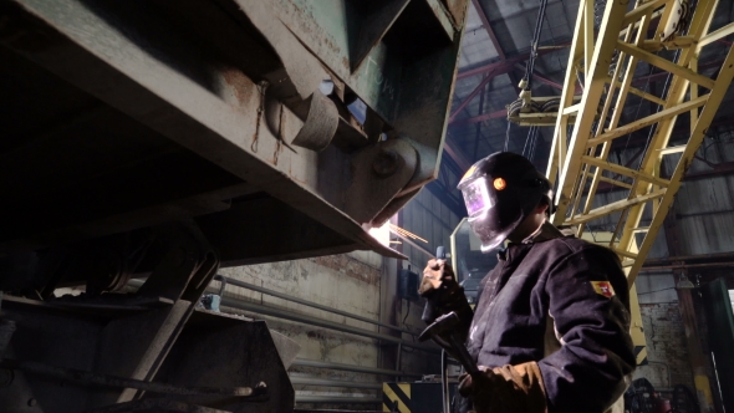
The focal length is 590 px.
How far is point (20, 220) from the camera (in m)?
1.738
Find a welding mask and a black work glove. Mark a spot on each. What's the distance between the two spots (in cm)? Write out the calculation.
Welding mask: pixel (501, 195), depth ≈ 183.7 cm
Black work glove: pixel (444, 296), depth ≈ 193.0 cm
Gap in the image plane ≈ 36.8 cm
Depth gap = 193.0 - 183.7 = 9.3 cm
Straight-line distance = sqrt(gap in the image plane^2 + depth gap^2) = sqrt(36.8^2 + 9.3^2) = 38.0 cm
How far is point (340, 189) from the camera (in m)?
1.561
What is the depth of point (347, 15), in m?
1.534
